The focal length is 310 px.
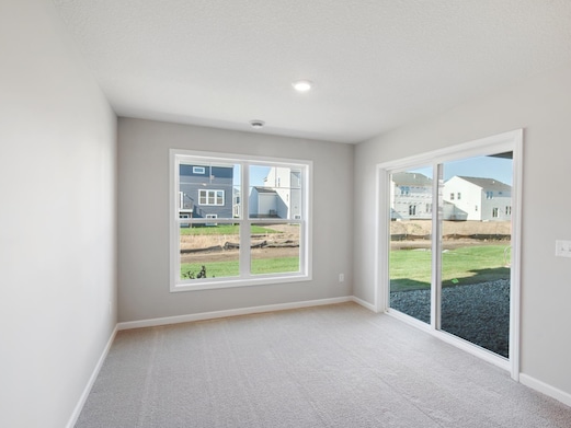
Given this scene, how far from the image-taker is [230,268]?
14.1ft

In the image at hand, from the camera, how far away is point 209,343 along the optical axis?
129 inches

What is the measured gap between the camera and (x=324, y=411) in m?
2.16

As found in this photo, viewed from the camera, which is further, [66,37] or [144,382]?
[144,382]

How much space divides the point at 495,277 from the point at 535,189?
2.97ft

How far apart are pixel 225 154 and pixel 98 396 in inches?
111

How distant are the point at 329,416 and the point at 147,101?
316cm

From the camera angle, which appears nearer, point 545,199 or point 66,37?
point 66,37

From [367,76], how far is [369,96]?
1.46ft

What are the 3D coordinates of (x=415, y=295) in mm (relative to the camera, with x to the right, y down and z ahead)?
(1630, 1009, 3826)

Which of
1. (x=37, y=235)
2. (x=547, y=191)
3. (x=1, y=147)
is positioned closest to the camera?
(x=1, y=147)

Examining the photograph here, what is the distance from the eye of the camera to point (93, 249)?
261 cm

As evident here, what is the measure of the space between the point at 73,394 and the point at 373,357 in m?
2.36

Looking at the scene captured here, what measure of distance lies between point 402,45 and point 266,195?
2.80m

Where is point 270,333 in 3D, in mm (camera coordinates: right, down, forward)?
(-163, 1339, 3530)

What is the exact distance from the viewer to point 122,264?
146 inches

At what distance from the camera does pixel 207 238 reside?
421 cm

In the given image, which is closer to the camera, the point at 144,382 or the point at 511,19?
the point at 511,19

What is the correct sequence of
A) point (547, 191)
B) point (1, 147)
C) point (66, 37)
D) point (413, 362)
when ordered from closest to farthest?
point (1, 147), point (66, 37), point (547, 191), point (413, 362)

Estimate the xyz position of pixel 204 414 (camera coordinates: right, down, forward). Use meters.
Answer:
(-0.54, 1.36, 2.15)

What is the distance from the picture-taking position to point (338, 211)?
15.5 ft

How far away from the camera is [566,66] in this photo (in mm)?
2162

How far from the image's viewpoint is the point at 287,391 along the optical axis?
2400 millimetres
